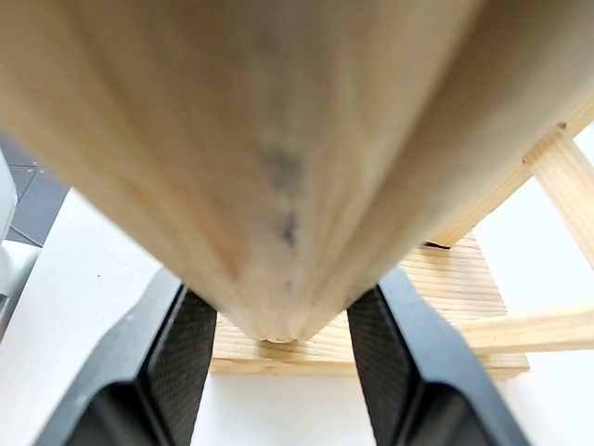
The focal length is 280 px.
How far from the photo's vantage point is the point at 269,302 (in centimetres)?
7.1

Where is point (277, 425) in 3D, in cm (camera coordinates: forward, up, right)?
(16.9, -11.2, -0.9)

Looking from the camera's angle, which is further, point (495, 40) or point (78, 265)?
point (78, 265)

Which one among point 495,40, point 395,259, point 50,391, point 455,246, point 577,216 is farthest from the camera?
point 455,246

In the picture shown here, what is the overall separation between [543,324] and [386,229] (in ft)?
0.379

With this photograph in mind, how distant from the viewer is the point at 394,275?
0.074 metres

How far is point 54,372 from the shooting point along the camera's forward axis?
16.7 cm

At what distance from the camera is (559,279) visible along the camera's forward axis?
0.262 meters

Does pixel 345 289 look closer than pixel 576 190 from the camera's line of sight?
Yes

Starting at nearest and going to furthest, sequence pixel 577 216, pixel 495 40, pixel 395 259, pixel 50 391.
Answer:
pixel 495 40
pixel 395 259
pixel 577 216
pixel 50 391

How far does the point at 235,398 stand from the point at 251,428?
0.019 m

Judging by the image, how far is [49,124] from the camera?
0.109ft

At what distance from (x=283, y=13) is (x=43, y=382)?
0.226 metres

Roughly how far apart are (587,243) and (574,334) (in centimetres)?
3.8

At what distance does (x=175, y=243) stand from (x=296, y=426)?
0.164 metres

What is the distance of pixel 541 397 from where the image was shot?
201 millimetres

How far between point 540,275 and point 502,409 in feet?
0.957

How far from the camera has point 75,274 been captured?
0.659ft

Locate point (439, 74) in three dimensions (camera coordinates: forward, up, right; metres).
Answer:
(0.031, 0.018, 0.016)

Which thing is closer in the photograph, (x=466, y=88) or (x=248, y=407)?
(x=466, y=88)

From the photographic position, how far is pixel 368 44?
0.028 m

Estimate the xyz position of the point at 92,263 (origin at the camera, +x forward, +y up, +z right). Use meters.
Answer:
(0.207, -0.018, -0.147)

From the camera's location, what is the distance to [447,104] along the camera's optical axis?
1.30 inches
